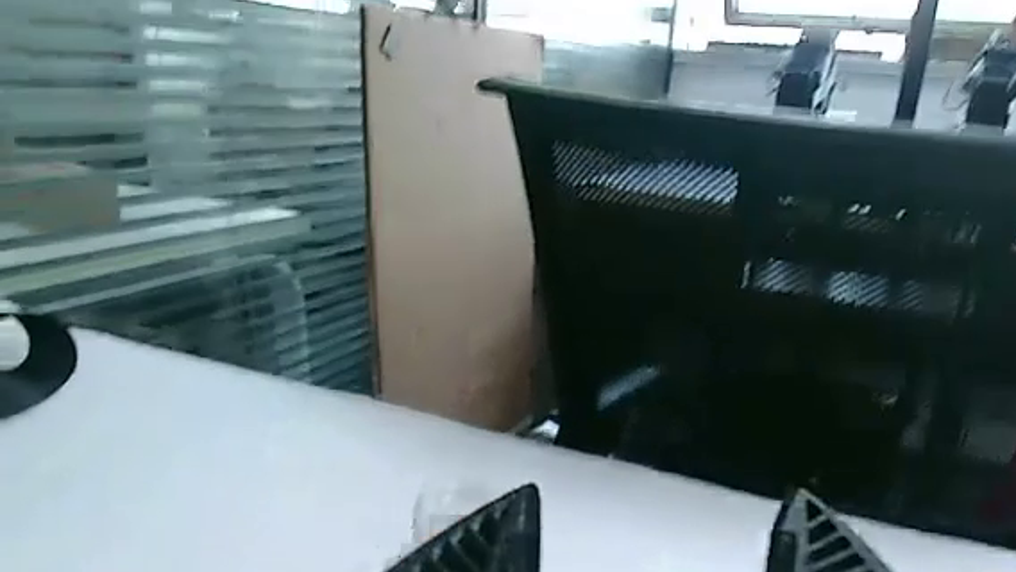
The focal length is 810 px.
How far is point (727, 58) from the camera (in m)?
1.73
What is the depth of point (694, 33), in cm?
173.9
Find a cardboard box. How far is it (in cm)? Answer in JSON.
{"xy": [49, 199], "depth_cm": 71.8}
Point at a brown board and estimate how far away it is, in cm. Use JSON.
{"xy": [451, 236], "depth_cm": 100.7}
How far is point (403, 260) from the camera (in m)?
0.94
